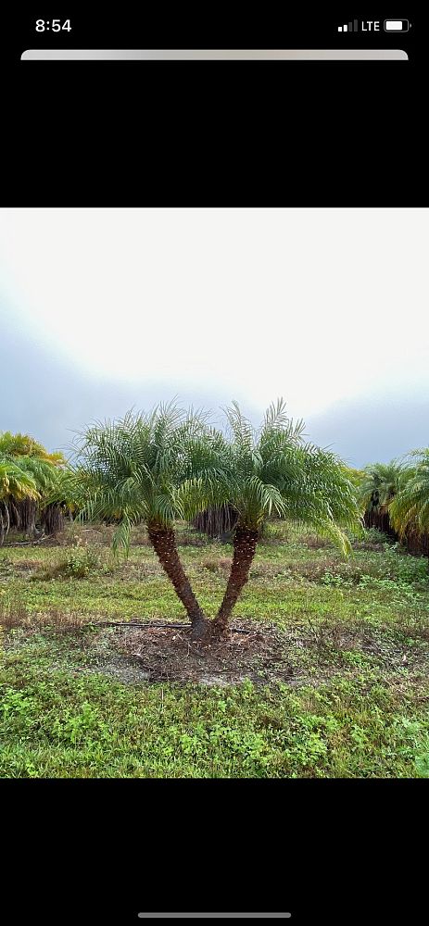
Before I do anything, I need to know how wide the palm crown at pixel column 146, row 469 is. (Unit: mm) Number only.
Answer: 1589
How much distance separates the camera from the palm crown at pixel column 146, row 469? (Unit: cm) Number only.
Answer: 474
